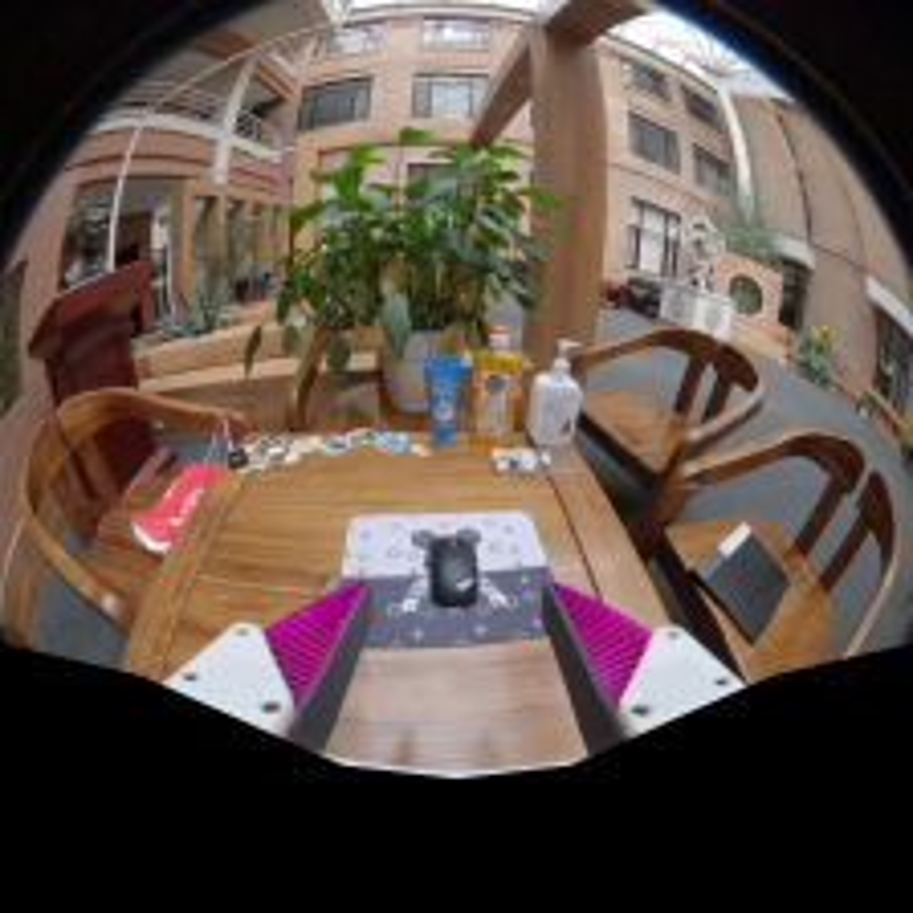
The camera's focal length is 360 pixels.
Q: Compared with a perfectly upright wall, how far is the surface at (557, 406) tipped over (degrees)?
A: 0°
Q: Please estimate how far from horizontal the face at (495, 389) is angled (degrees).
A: 89°
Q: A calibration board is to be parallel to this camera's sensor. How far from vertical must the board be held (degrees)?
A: 33°
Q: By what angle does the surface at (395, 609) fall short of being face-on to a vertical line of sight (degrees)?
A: 0°
